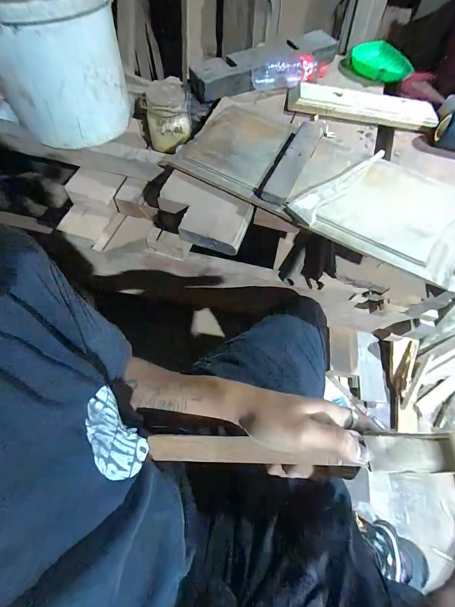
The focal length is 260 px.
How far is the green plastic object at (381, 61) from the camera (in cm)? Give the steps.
Opposite edges: (350, 55), (413, 69)
True size ≈ 19.1 cm
Size in pixels = √((413 - 350)² + (69 - 55)²) = 65 px
Distance = focal length · true size / size in pixels = 260 · 19.1 / 65 = 76.4 cm
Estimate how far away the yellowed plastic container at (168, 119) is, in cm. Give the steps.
Opposite edges: (160, 81), (173, 153)
True size ≈ 19.2 cm
Size in pixels = √((173 - 160)² + (153 - 81)²) = 73 px
Distance = focal length · true size / size in pixels = 260 · 19.2 / 73 = 68.4 cm
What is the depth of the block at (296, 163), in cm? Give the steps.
Opposite edges: (318, 120), (270, 203)
True size ≈ 19.3 cm
Size in pixels = √((318 - 270)² + (203 - 120)²) = 96 px
Distance = focal length · true size / size in pixels = 260 · 19.3 / 96 = 52.3 cm
